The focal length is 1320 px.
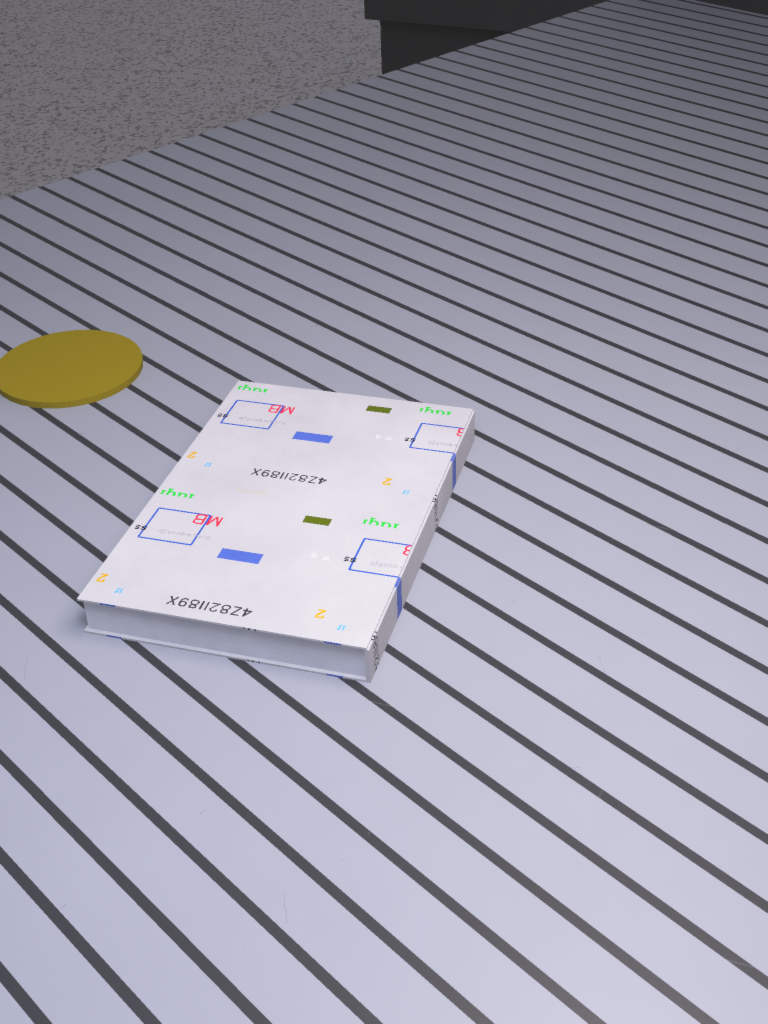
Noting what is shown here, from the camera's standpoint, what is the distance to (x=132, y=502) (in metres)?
0.658

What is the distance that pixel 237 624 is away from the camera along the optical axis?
0.549 metres

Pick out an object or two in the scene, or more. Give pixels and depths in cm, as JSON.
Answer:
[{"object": "coaster", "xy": [69, 369], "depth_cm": 76.2}]

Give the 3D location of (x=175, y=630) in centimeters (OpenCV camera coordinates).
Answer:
(-8.9, 5.1, 56.4)

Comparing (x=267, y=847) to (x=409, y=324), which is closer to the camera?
(x=267, y=847)

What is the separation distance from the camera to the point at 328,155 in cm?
103.8

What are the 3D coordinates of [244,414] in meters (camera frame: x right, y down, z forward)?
(-0.073, -0.051, 0.686)

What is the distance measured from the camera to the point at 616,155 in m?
1.018

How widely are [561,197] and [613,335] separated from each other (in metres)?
0.211

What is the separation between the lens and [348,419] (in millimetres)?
679

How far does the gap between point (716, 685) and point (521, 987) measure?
16.6 cm

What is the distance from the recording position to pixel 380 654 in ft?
1.823

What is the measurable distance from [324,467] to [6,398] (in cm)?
21.5

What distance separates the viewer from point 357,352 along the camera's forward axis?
776 millimetres

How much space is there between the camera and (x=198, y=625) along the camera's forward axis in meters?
0.558

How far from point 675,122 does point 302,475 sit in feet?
1.957

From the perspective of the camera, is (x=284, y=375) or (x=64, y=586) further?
(x=284, y=375)

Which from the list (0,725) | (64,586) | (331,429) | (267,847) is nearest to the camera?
(267,847)
